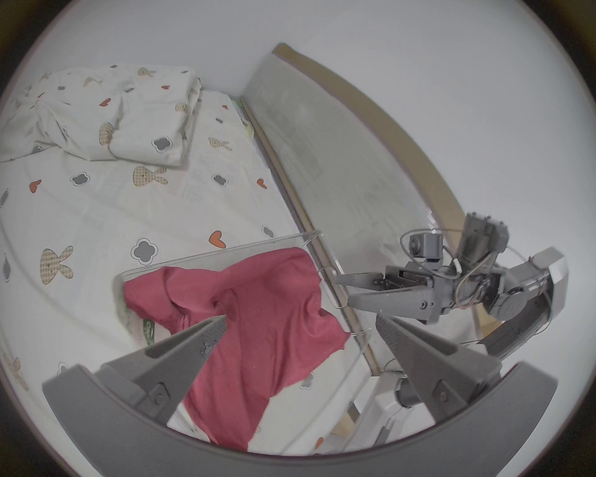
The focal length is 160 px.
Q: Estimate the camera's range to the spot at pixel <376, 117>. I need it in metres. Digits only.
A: 0.373
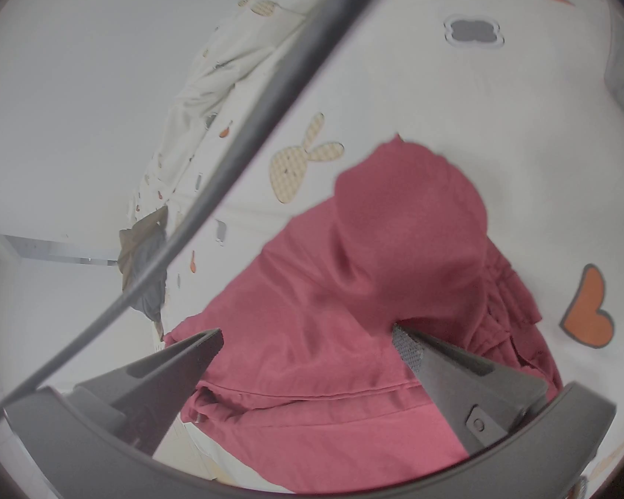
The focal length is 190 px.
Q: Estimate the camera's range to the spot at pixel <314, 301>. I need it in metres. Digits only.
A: 0.120
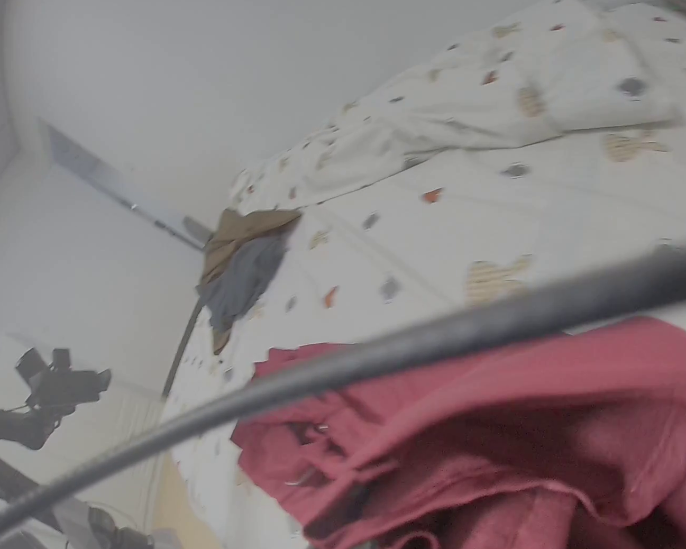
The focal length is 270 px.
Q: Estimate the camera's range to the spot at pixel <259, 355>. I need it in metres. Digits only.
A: 0.599
